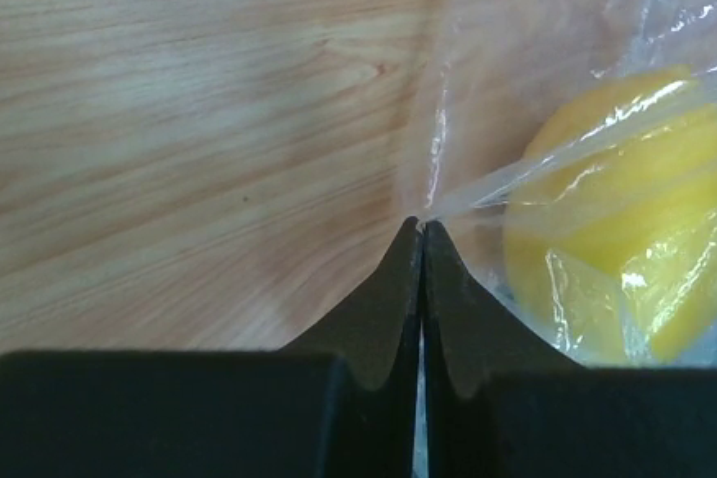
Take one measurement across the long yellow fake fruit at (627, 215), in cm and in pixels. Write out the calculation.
Physical size ≈ 7.7 cm
Opposite edges: (627, 79), (627, 356)
Size in pixels = 356 - 79 = 277 px
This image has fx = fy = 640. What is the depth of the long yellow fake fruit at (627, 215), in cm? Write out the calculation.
Depth = focal length × physical size / size in pixels = 640 × 7.7 / 277 = 17.8 cm
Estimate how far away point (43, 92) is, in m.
0.114
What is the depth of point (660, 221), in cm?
17.0
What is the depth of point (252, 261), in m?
0.149
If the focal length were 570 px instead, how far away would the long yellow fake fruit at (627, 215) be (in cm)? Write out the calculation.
Depth = focal length × physical size / size in pixels = 570 × 7.7 / 277 = 15.8 cm
